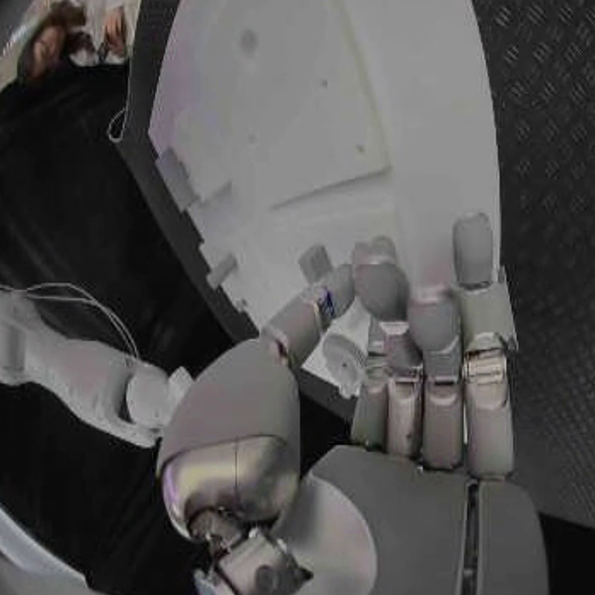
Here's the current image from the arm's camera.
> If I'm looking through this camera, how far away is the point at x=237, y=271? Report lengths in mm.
293 mm
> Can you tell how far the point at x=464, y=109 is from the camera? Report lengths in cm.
6.4 cm
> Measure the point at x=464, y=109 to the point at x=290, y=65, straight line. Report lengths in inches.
3.3 in
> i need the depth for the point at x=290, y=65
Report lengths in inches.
3.8 in
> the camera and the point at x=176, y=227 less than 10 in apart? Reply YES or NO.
NO
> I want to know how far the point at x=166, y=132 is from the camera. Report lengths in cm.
24.1 cm
